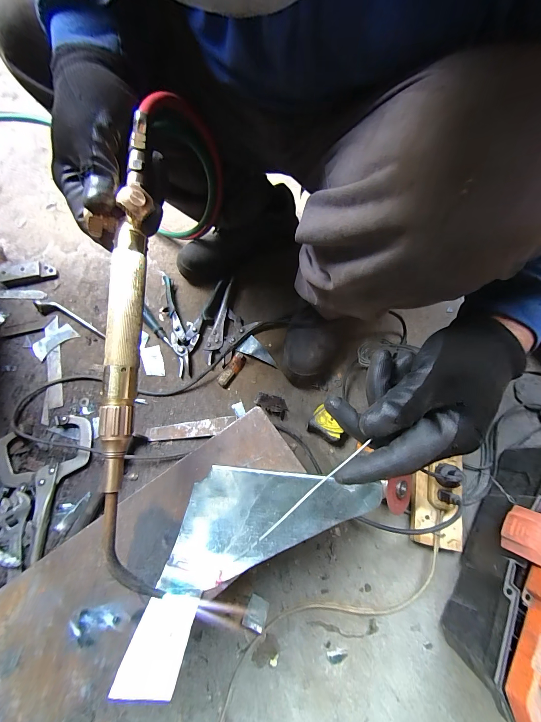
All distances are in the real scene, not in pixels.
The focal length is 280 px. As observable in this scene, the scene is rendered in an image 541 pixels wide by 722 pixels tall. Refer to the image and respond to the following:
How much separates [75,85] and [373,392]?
361mm

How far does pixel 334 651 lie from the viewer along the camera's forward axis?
0.449m

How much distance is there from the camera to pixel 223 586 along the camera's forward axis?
0.264 m

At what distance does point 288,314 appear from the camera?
2.073 ft

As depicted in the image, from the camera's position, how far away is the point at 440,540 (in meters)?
0.489

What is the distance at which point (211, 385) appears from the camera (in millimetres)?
589

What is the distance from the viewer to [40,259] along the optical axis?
0.690 meters

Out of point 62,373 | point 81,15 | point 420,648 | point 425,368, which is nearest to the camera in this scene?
point 425,368

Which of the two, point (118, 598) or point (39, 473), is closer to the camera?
point (118, 598)

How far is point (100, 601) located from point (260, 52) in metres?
0.494

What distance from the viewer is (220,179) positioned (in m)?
0.470

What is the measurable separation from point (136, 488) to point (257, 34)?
0.616m

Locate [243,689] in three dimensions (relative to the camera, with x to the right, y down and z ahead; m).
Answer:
(-0.042, 0.499, 0.430)

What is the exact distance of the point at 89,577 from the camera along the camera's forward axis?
26.4cm

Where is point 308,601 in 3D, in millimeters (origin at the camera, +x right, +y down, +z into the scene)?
(63, 399, 470)

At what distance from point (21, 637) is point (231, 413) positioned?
1.236 ft

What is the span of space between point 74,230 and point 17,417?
0.480 m

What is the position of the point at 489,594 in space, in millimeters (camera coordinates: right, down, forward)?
(306, 326, 395)

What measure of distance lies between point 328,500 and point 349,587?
32.0cm

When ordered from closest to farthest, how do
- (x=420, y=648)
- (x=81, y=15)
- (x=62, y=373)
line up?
(x=81, y=15) < (x=420, y=648) < (x=62, y=373)

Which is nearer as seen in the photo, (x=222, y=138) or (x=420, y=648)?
(x=222, y=138)

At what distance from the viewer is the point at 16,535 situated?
472 mm

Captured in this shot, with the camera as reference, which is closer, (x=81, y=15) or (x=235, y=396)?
(x=81, y=15)
